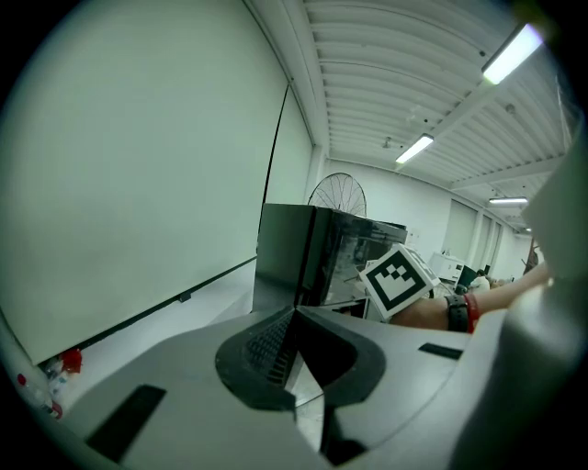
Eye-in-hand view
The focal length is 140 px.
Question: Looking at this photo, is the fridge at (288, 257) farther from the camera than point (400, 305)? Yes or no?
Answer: yes

